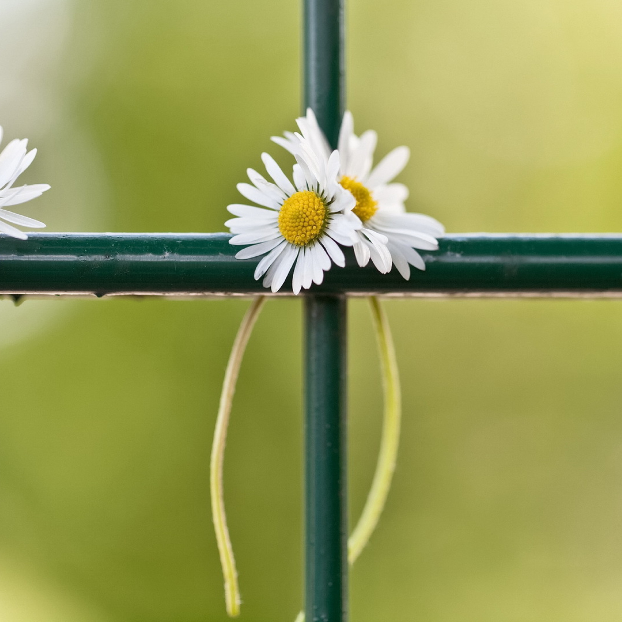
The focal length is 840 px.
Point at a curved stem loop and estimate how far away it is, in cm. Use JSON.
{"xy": [219, 458], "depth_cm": 10.5}
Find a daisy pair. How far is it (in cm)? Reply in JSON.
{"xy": [330, 210], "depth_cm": 9.9}
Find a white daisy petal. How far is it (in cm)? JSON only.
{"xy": [345, 138], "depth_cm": 11.3}
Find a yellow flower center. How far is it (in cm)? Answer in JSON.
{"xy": [302, 217], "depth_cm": 9.9}
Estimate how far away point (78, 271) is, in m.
0.097
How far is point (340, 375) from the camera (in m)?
0.105
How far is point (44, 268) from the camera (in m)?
0.097
